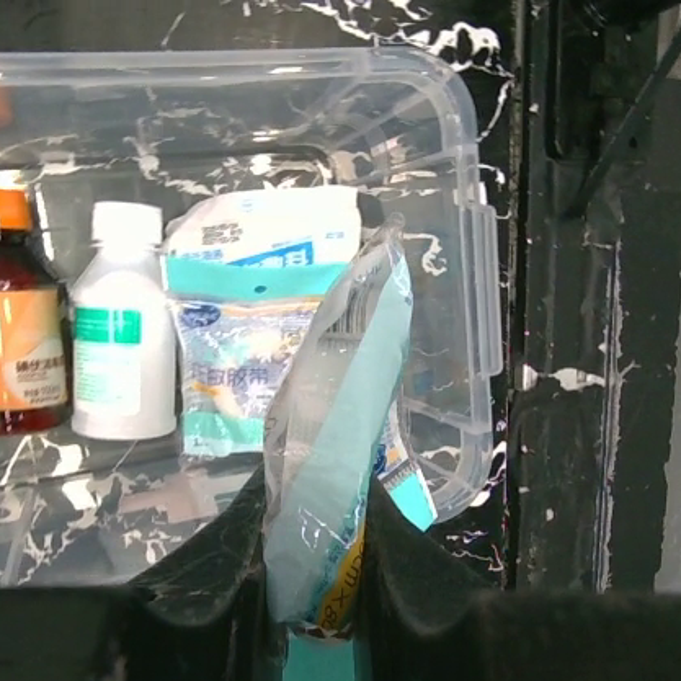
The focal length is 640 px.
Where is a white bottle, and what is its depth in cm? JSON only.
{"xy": [121, 319], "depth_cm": 26.5}
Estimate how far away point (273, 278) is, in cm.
28.1
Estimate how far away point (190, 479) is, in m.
0.334
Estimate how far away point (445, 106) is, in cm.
21.7
